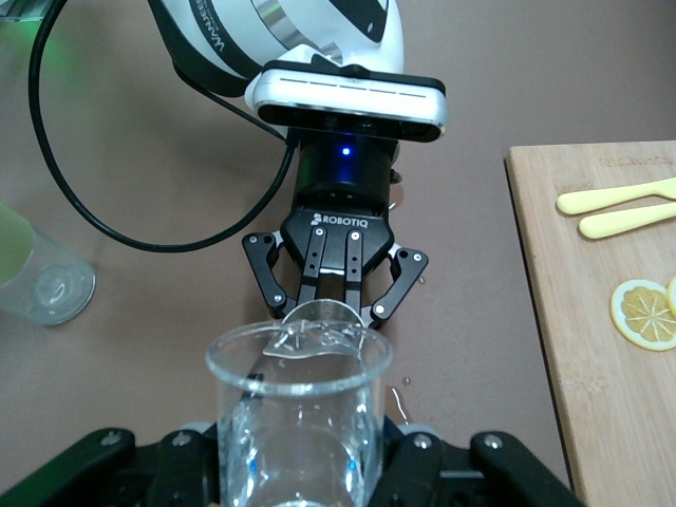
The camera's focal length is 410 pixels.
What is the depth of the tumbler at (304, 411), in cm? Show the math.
Real size ≈ 4.8 cm
Edges: (218, 411), (380, 411)
Size in the image = 380 − 218 = 162 px
Depth = focal length × real size ÷ size in the image = 410 × 4.8 ÷ 162 = 12.1 cm
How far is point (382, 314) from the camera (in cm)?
24.5
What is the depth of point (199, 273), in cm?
39.6
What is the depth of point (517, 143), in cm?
43.8
